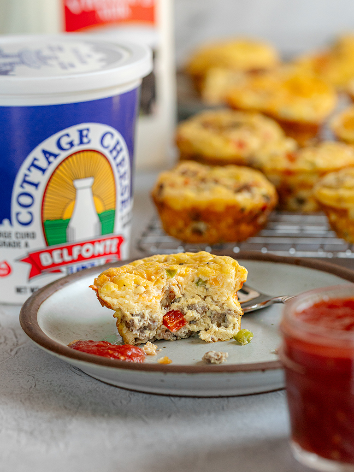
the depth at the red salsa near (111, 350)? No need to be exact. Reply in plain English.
The red salsa near (111, 350) sits 417 mm from the camera.
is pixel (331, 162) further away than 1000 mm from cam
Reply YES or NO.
NO
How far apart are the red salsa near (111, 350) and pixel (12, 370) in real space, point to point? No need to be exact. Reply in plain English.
The distance separating the red salsa near (111, 350) and pixel (12, 370) is roughly 56 mm.
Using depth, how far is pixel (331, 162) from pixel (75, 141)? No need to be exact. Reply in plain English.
Taking depth into account, pixel (331, 162) and pixel (75, 141) are 216 mm apart.
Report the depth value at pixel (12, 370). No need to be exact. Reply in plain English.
Measured from the camera, pixel (12, 370) is 441 mm away.
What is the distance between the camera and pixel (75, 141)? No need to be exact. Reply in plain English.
In this image, the depth of pixel (75, 141) is roughly 475 mm.
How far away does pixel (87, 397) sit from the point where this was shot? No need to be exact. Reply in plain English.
Pixel (87, 397) is at a depth of 417 mm.
